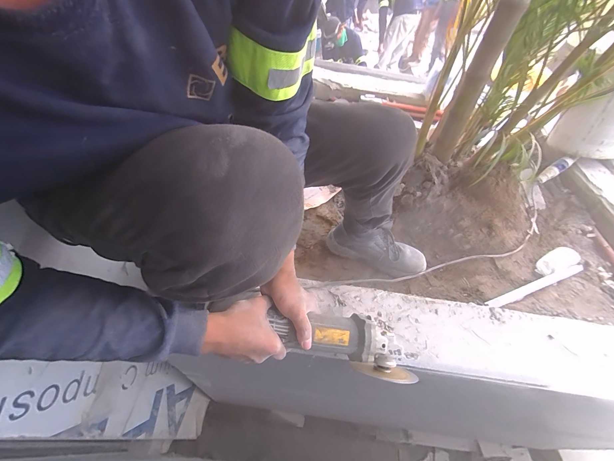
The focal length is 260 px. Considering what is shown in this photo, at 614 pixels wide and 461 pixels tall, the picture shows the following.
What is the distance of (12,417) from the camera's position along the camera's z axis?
17.46 inches

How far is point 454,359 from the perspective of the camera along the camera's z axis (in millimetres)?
534

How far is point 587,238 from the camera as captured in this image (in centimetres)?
98.7

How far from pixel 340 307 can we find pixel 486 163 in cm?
76.1

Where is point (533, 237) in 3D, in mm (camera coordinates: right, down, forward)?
(897, 27, 1025)

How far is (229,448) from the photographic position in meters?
1.197

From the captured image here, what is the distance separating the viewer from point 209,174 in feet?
0.525

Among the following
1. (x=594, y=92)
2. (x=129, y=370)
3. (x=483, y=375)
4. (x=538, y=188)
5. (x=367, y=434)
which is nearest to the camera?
(x=483, y=375)

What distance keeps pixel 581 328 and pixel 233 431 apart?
1398mm

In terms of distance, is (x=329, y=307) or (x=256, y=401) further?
(x=256, y=401)

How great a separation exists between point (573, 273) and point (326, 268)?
87.7cm

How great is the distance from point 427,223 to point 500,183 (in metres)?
0.284

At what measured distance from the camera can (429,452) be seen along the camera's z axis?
1309 mm

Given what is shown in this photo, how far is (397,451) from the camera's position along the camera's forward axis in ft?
4.216

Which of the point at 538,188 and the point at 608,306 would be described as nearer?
the point at 608,306

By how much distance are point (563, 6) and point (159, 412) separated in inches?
64.55

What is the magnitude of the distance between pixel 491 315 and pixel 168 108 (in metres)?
0.750

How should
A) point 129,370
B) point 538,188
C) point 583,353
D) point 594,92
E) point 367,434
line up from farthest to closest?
point 367,434, point 538,188, point 594,92, point 129,370, point 583,353

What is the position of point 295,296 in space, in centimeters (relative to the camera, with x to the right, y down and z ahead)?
(-1.8, 10.2, 39.9)

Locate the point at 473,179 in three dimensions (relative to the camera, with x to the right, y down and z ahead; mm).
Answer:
(567, -174, 879)

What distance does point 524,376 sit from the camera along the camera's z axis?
497mm

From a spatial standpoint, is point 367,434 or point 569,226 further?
point 367,434

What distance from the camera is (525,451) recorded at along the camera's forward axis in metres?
1.366
